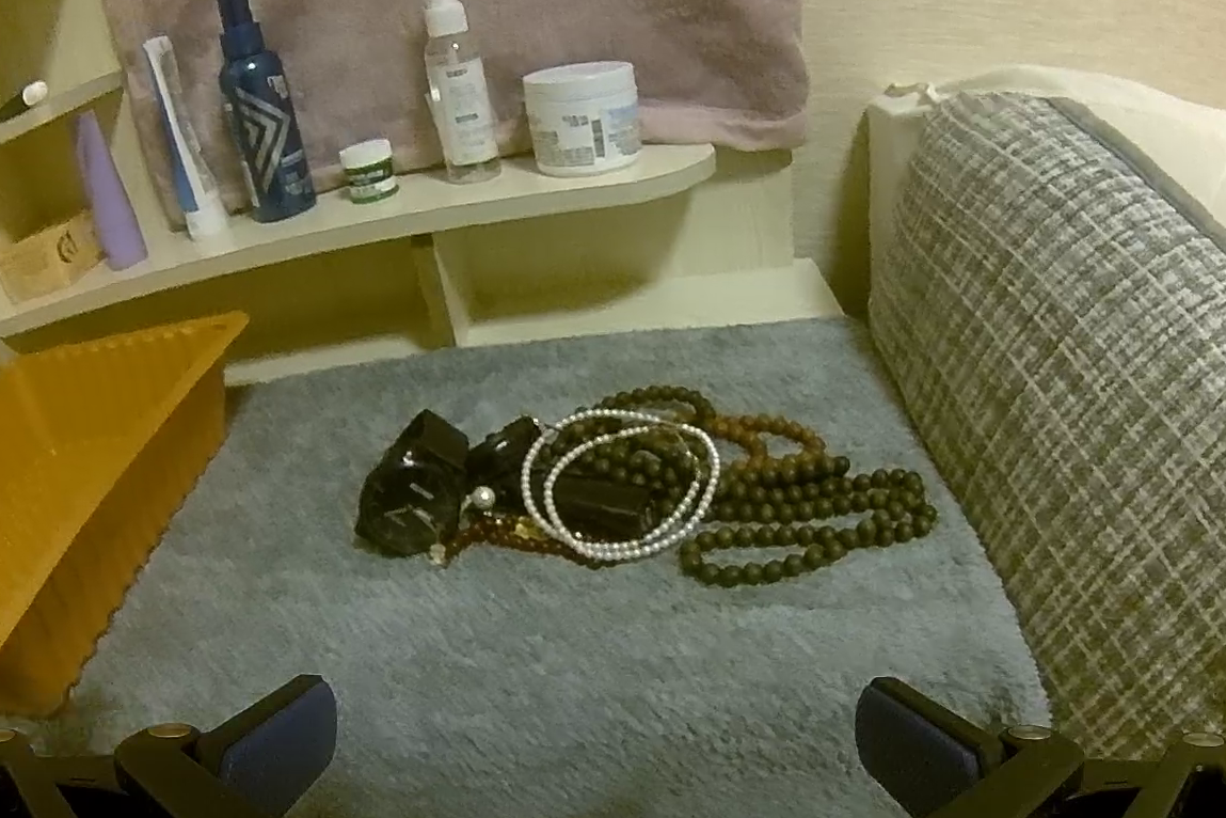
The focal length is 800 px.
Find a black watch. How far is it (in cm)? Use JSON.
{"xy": [412, 498], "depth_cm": 33.1}
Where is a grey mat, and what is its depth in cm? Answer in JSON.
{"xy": [558, 694], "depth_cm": 27.6}
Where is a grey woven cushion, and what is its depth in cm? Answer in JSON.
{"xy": [1162, 418], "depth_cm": 22.7}
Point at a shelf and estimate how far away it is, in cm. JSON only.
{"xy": [386, 225], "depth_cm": 42.1}
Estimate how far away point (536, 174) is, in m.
0.439
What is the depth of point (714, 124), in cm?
45.4
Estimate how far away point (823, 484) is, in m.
0.334
